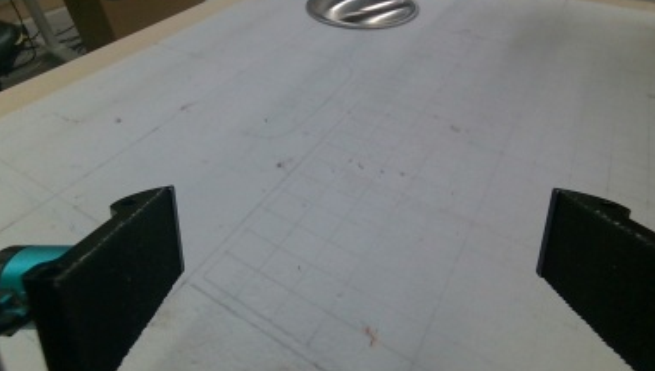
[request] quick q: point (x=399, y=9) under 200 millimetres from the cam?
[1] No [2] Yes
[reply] [1]
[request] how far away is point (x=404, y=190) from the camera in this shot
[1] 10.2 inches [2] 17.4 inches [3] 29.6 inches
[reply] [1]
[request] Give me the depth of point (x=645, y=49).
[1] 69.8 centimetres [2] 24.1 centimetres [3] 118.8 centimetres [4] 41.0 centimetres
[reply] [4]
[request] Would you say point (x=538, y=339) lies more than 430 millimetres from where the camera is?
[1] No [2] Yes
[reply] [1]
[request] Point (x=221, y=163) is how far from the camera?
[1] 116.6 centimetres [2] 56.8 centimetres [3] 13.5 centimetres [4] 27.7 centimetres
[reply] [4]
